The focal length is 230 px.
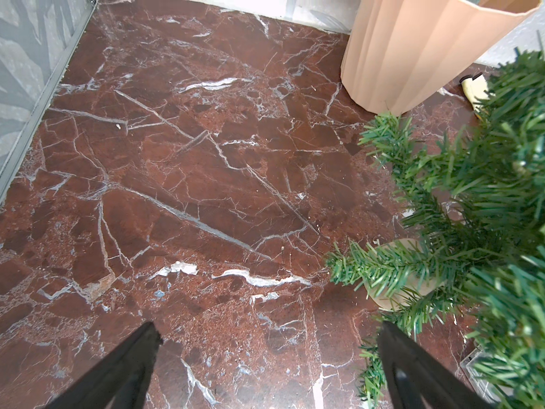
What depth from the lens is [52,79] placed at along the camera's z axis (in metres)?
0.353

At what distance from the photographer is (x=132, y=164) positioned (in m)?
0.308

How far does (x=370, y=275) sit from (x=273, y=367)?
16.1 centimetres

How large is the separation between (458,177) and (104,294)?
349mm

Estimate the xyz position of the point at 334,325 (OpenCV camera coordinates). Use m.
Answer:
(0.077, 0.141, 0.289)

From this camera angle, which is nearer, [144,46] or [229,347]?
[229,347]

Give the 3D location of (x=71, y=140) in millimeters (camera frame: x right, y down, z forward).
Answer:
(-273, -82, 303)

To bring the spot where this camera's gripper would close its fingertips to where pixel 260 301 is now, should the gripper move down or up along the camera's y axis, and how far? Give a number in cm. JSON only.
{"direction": "down", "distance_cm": 6.1}

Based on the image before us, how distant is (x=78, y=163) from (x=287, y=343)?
1.124ft

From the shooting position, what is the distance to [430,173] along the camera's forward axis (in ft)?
0.536

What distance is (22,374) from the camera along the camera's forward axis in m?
0.219

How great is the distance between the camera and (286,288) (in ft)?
0.960

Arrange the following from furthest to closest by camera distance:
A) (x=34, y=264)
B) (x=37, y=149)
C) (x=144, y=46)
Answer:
(x=144, y=46) > (x=37, y=149) > (x=34, y=264)

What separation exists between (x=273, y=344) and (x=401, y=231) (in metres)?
0.239

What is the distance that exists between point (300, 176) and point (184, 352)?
25.7cm

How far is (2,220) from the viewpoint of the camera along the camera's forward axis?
258 mm

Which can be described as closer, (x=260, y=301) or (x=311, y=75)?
(x=260, y=301)

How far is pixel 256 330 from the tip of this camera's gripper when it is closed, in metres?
0.197

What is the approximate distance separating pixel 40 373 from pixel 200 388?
0.517 ft

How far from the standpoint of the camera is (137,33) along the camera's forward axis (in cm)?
38.4

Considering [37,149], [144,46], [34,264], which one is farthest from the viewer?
[144,46]

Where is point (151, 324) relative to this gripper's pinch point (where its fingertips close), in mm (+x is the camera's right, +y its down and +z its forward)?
(-48, -4, -2)

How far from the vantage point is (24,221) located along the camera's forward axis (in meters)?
0.262

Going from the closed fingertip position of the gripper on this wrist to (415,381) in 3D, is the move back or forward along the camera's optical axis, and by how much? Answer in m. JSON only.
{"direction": "back", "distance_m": 0.020}

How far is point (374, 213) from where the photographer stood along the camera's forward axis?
35.3 cm

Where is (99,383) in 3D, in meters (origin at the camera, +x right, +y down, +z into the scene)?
(-0.048, 0.046, 0.062)

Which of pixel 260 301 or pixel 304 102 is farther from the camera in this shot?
pixel 304 102
